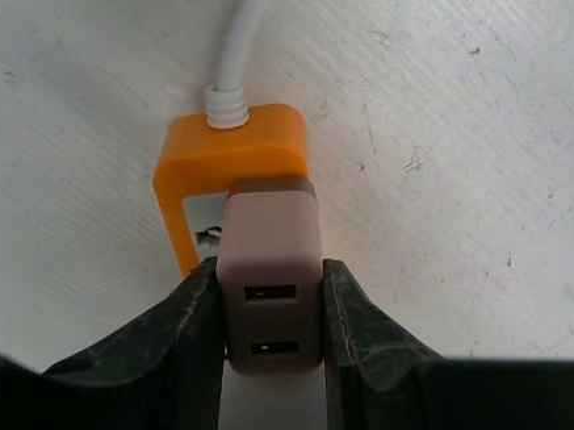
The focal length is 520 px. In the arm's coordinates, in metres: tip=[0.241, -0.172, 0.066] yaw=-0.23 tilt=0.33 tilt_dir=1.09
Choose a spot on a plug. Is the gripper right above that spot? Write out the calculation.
Plug: at (269, 267)
Going straight down, the gripper lands at: (277, 272)
Gap right in the image ≈ -0.002 m
Gap up in the image ≈ 0.017 m
Image right, in the arm's axes = (cos(yaw), sin(yaw)) = (cos(-0.23), sin(-0.23)) = (0.974, -0.228)
Image up, in the arm's axes = (-sin(yaw), cos(yaw)) = (0.228, 0.974)
Move = gap right × image right + gap up × image up = -0.002 × (0.974, -0.228) + 0.017 × (0.228, 0.974) = (0.002, 0.017) m
Target = tip + move = (0.241, -0.172) + (0.002, 0.017) = (0.243, -0.155) m
Length of the move = √(0.002² + 0.017²) = 0.017 m
Lined up (within 0.02 m)? 0.017 < 0.02, so yes
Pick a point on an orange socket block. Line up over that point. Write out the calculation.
Orange socket block: at (205, 159)
Going straight down, the gripper lands at: (277, 272)
Gap right in the image ≈ -0.019 m
Gap up in the image ≈ 0.026 m
Image right, in the arm's axes = (cos(yaw), sin(yaw)) = (cos(-0.23), sin(-0.23)) = (0.974, -0.228)
Image up, in the arm's axes = (-sin(yaw), cos(yaw)) = (0.228, 0.974)
Move = gap right × image right + gap up × image up = -0.019 × (0.974, -0.228) + 0.026 × (0.228, 0.974) = (-0.013, 0.030) m
Target = tip + move = (0.241, -0.172) + (-0.013, 0.030) = (0.228, -0.142) m
Length of the move = √((-0.013)² + 0.030²) = 0.033 m
Lined up already (within 0.02 m)? 0.033 ≥ 0.02, so no
